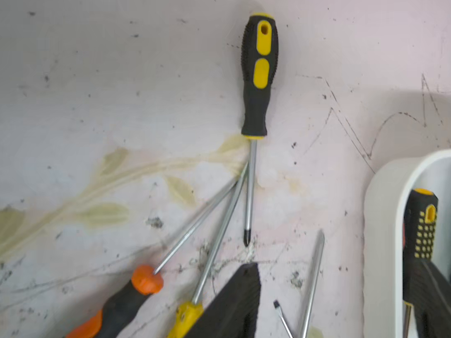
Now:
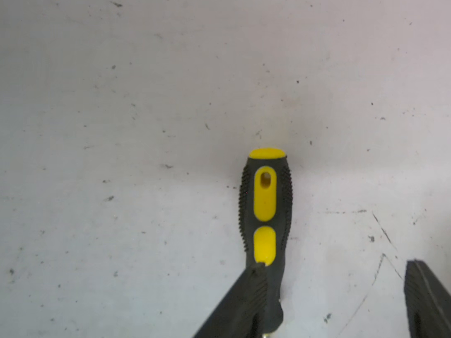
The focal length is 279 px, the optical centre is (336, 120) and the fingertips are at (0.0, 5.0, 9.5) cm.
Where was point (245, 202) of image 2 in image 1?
[250, 41]
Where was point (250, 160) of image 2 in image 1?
[252, 17]
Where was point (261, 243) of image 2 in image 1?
[259, 71]
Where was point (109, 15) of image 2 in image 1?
out of view
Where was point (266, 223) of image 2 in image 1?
[264, 56]
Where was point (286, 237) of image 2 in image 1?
[273, 76]
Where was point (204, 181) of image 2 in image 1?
[211, 37]
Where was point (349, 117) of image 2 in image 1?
[313, 14]
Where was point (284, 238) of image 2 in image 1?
[273, 74]
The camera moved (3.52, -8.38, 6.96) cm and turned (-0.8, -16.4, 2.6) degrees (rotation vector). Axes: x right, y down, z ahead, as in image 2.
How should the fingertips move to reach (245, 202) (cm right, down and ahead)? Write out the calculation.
Same point in image 1: (250, 41)
Lens distortion: small
Without the rotation = (250, 41) rotated by (0.8, 16.4, -2.6) degrees = (329, 43)
Shift in y = 43 − 202 = -159 px
Pixels from centre = 43 − 120 = -77 px
Depth = (focal length × move down − pixels from centre × move ahead) / shift = (279 × (-8.38) − (-77) × 6.96) / (-159) = (-2338.02 − (-535.92)) / (-159) = -1802.1 / (-159) = 11.3 cm
Right of the camera ≈ -3.6 cm
Down from the camera ≈ 3.1 cm
Offset = (right, down, depth) − fingertips = (-3.6, 3.1, 11.3) − (0.0, 5.0, 9.5) = (-3.6, -1.9, 1.8) cm
If I closed now, would that point be between the fingertips? no
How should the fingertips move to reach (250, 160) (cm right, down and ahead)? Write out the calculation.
Same point in image 1: (252, 17)
Lens distortion: small, but non-square pixels can throw off triangulation
Estimated depth ≈ 12.7 cm
Right of the camera = (x − centre x) × depth / focal length = (250 − 336) × 12.7 / 279 = -3.9 cm
Down from the camera = (y − centre y) × depth / focal length = (160 − 120) × 12.7 / 279 = 1.8 cm
Offset = (right, down, depth) − fingertips = (-3.9, 1.8, 12.7) − (0.0, 5.0, 9.5) = (-3.9, -3.2, 3.2) cm
If I closed now, would that point be between the fingertips? no
